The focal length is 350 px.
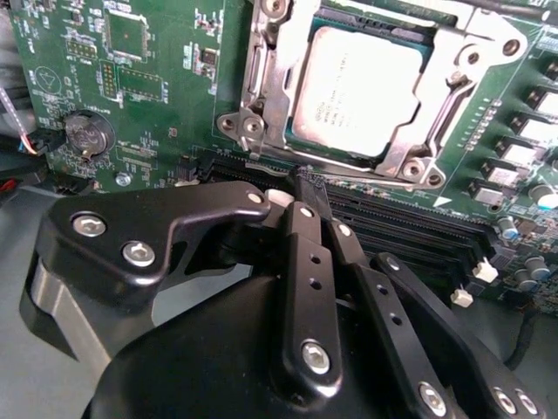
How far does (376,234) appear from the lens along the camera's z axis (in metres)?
0.17

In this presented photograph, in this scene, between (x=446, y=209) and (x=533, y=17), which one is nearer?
(x=533, y=17)

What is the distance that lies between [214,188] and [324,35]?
64 millimetres

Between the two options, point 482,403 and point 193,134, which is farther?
point 193,134

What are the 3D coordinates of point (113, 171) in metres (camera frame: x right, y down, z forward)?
(-0.087, -0.019, 0.181)

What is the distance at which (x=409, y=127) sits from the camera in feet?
0.43

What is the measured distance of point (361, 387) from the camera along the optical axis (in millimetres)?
69

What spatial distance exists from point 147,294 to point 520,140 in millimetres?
143

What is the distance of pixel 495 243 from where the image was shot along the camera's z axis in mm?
153

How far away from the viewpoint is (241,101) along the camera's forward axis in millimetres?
140

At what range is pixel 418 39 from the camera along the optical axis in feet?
0.38

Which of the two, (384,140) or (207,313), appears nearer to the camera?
(207,313)

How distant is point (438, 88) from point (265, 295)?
9.6 cm

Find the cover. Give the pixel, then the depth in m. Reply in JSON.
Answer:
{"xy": [261, 78], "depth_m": 0.132}

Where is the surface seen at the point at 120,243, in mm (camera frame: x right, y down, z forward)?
(-33, 7, 72)

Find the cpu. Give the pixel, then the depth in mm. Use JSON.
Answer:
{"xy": [363, 92], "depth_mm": 126}

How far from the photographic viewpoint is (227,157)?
16.2cm

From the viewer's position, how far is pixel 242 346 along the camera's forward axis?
68mm

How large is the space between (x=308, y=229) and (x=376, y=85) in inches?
2.33
